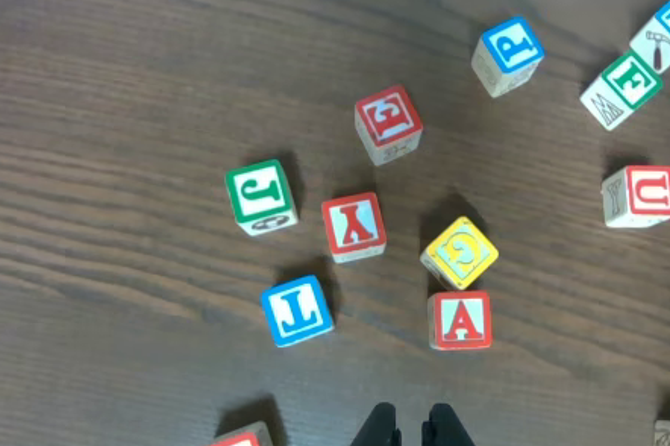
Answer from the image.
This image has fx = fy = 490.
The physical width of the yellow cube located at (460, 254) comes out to 0.034 m.
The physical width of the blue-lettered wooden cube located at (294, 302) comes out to 0.030 m.
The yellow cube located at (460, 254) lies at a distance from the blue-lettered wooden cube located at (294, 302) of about 0.091 m.
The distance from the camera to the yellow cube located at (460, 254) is 0.268 m.
